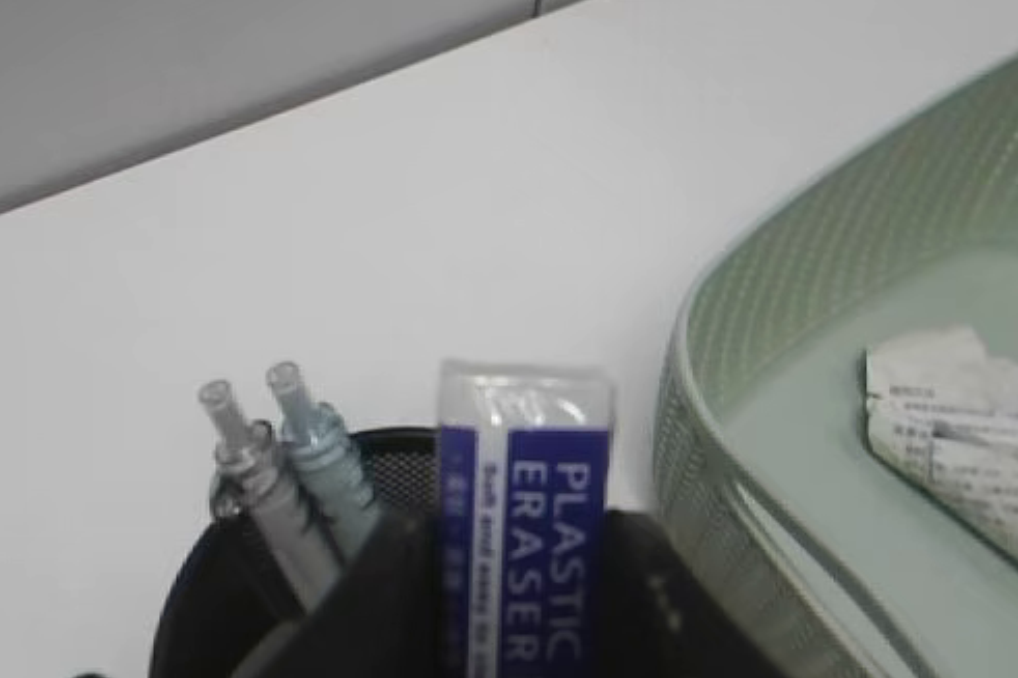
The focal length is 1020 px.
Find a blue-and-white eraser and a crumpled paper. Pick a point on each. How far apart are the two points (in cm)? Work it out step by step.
Blue-and-white eraser: at (525, 446), depth ≈ 10.2 cm
Crumpled paper: at (1000, 477), depth ≈ 27.5 cm
Offset across the image ≈ 13.6 cm
Depth offset = 27.5 - 10.2 = 17.3 cm
Total distance = √(offset across the image² + depth offset²) = √(13.6² + 17.3²) = 22.0 cm
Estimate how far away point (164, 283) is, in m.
0.311
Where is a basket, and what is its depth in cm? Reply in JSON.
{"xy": [803, 297], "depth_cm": 29.2}
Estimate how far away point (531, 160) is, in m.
0.352
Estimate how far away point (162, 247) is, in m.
0.318
